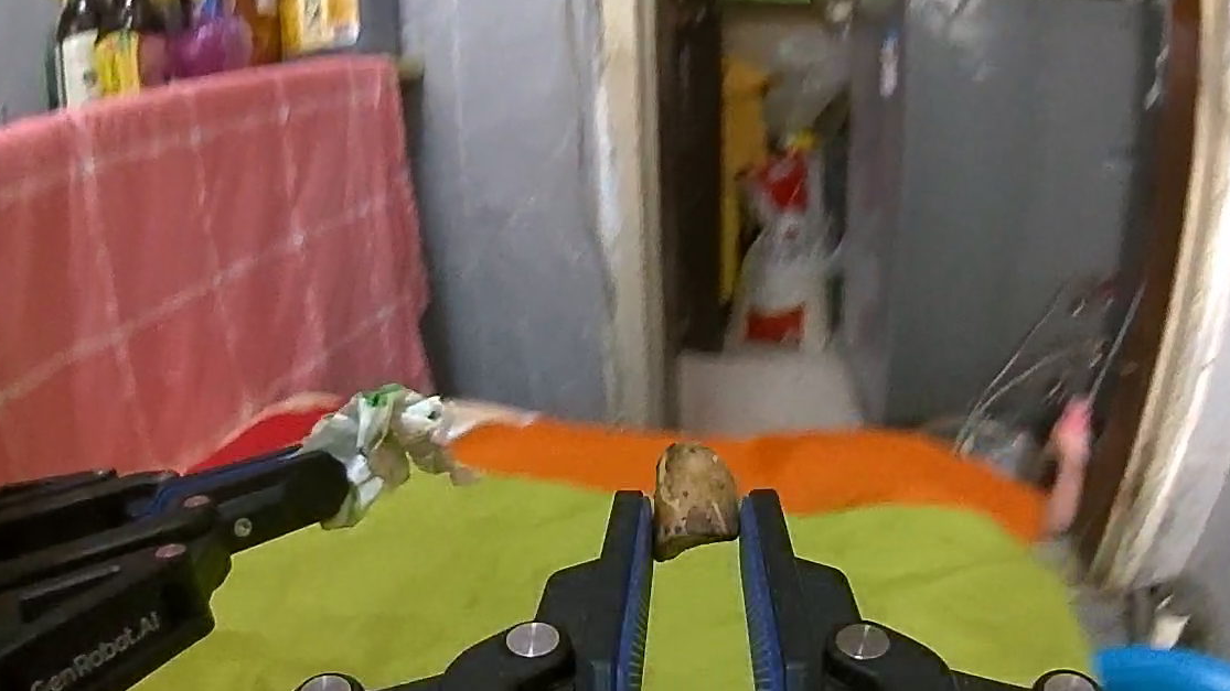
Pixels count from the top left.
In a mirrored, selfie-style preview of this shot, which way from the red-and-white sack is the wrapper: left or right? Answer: right
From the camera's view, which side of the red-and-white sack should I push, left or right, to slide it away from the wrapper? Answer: left
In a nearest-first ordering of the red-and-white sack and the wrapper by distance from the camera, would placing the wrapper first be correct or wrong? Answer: correct
